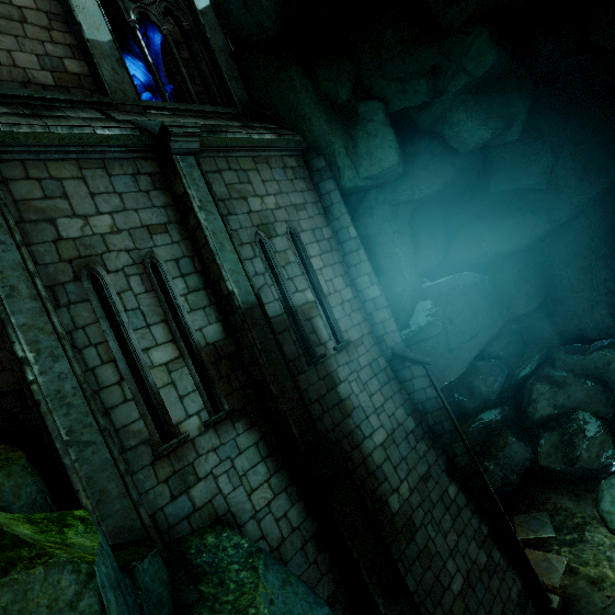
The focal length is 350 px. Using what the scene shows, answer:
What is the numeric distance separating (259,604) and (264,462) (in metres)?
2.34

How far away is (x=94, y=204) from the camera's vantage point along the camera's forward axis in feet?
18.7

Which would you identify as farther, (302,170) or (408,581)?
(302,170)

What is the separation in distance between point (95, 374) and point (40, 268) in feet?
5.67

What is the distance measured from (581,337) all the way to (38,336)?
1714 centimetres

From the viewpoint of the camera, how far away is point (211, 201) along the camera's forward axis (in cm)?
650

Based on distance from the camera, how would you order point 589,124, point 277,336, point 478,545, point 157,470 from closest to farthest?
point 157,470, point 277,336, point 478,545, point 589,124

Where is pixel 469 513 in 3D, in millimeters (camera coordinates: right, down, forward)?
(4106, 5243, 8852)

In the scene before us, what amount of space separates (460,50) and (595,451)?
45.5 feet

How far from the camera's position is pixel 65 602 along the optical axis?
89.7 inches

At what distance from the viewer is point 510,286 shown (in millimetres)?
14109

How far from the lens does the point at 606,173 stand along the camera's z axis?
11757mm

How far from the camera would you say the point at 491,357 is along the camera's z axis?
15.2 m

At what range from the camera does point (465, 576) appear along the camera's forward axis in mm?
8000

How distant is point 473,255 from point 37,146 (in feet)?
44.8

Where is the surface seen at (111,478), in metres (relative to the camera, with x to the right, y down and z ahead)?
(-2.52, 2.20, 4.36)

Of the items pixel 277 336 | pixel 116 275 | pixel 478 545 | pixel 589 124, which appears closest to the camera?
pixel 116 275

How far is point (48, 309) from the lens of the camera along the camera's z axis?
442 cm

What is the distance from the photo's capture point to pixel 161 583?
394 cm

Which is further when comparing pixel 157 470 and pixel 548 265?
pixel 548 265

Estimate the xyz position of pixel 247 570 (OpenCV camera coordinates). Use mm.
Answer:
(-821, 3563, 4606)

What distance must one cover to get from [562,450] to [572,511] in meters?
2.23

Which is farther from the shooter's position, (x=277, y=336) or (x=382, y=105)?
(x=382, y=105)
